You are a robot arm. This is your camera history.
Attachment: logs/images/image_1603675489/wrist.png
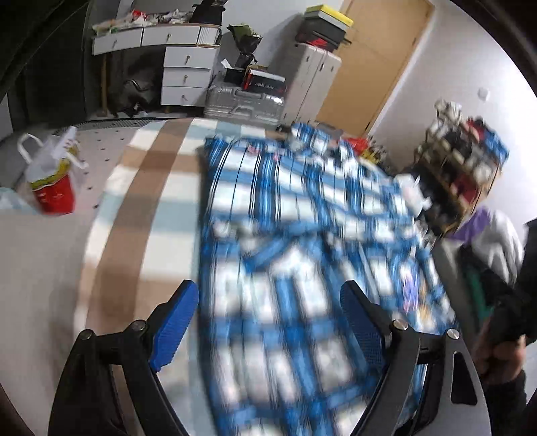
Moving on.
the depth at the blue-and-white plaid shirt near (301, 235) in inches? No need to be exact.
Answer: About 11 inches.
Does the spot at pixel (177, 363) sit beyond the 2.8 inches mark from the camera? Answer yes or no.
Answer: Yes.
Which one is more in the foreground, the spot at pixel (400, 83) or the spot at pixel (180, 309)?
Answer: The spot at pixel (180, 309).
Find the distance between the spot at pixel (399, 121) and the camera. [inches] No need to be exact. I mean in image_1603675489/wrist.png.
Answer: About 62 inches.
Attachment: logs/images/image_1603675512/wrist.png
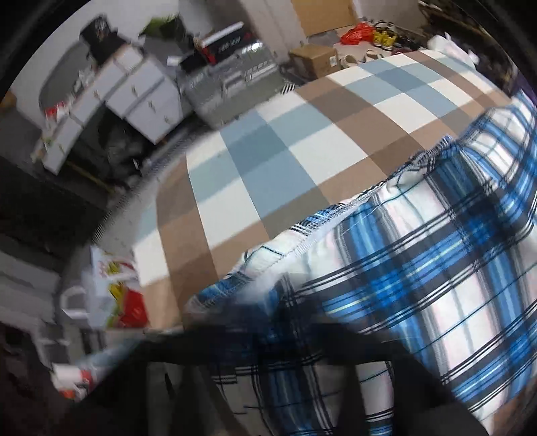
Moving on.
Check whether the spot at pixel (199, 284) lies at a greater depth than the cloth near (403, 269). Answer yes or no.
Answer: Yes.
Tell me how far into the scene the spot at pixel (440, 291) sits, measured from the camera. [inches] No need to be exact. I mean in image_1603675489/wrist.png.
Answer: About 11 inches.
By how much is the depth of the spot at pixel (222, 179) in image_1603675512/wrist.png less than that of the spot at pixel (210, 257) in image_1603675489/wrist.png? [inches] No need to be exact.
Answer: 1 inch.
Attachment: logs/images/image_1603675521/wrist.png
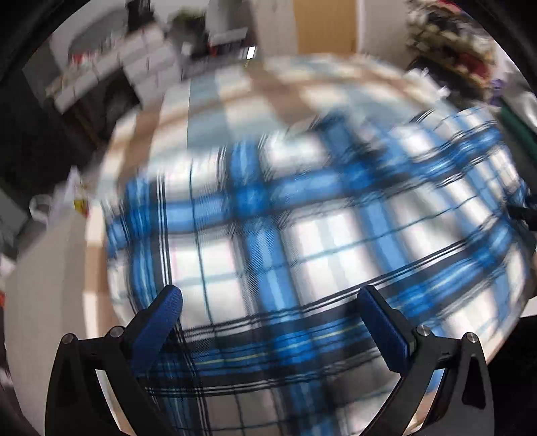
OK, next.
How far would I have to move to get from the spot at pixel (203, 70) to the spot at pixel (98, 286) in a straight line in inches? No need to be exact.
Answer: About 46 inches.
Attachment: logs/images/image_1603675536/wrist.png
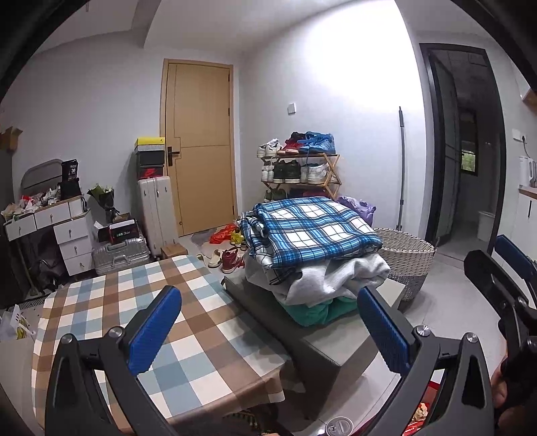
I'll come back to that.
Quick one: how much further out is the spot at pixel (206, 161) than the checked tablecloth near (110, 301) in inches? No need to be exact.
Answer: About 68 inches.
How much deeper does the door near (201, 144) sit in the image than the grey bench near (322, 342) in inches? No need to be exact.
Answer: About 70 inches.
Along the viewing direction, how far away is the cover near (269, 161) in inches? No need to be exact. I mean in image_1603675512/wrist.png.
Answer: About 6 inches.
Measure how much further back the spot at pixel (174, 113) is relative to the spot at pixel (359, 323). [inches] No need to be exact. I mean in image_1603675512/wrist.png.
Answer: About 34 inches.
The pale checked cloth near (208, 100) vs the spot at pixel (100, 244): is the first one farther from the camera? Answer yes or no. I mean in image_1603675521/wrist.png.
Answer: Yes.
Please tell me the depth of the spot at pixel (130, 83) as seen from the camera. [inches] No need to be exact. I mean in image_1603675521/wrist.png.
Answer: About 34 inches.
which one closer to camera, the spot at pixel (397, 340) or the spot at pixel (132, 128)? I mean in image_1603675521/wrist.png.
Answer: The spot at pixel (397, 340).
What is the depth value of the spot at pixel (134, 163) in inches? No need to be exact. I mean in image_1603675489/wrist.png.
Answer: About 10 inches.
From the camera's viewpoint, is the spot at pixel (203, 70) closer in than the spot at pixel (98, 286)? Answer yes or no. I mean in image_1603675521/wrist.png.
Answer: No.
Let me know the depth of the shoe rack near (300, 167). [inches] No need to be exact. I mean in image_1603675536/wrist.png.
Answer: About 56 inches.
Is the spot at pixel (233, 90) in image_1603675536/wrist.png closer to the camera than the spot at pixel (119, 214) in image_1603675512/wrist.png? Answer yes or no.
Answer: No.
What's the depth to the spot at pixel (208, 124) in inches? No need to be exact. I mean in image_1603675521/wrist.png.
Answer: About 10 inches.
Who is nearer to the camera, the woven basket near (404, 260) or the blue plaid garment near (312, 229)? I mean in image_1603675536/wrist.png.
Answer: The blue plaid garment.
